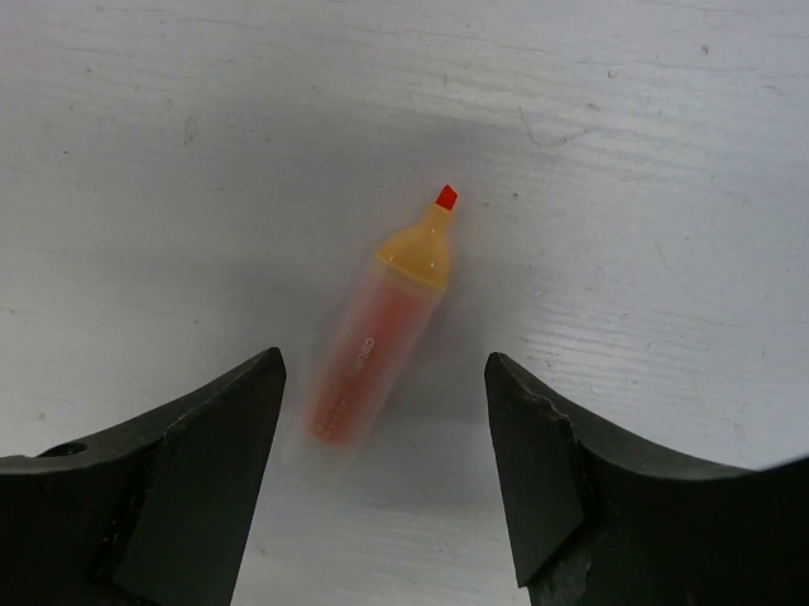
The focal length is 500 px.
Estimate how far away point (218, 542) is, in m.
0.100
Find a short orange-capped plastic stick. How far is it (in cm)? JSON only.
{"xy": [400, 293], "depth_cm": 14.3}
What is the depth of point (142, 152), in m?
0.149
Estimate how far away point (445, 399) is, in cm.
16.4
